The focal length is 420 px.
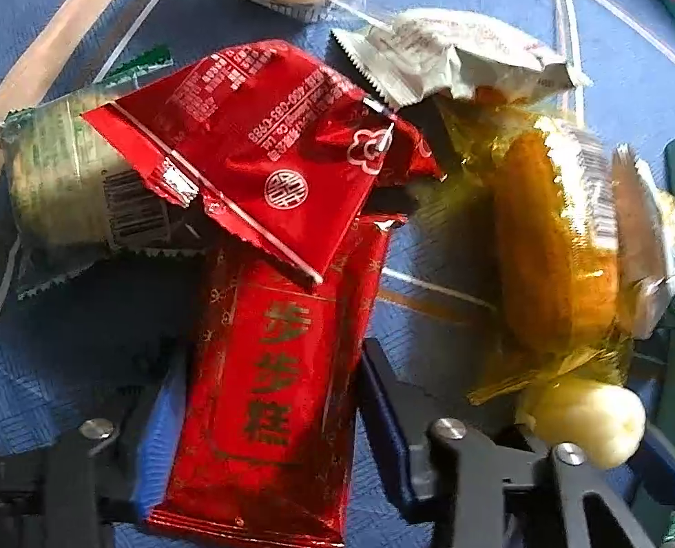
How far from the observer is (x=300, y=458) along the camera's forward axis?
107 millimetres

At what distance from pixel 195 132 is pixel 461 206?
0.092 m

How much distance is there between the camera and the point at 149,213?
10.5 centimetres

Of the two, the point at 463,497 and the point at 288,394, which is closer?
the point at 463,497

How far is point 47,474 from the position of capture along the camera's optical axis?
5.7cm

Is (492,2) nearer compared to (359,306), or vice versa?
(359,306)

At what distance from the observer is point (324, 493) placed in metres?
0.106

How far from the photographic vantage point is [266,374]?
0.353 ft

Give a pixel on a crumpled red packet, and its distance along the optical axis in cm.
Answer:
(270, 140), 9.4 cm

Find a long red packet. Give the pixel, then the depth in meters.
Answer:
(270,387), 0.107 meters

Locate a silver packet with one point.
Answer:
(448, 58)

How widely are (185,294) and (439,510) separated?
0.094m

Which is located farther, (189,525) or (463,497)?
(189,525)

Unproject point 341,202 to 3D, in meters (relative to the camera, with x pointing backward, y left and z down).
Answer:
(-0.098, -0.001, -0.016)

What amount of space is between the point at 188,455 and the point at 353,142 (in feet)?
0.300

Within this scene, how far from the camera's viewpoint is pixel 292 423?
10.7 cm

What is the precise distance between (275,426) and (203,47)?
0.132 metres

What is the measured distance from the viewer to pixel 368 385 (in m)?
0.107

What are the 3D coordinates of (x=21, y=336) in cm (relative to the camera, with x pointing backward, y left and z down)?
(-11.0, 10.1, 2.3)

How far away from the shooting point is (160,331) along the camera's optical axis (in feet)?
0.396

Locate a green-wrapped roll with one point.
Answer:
[63, 188]
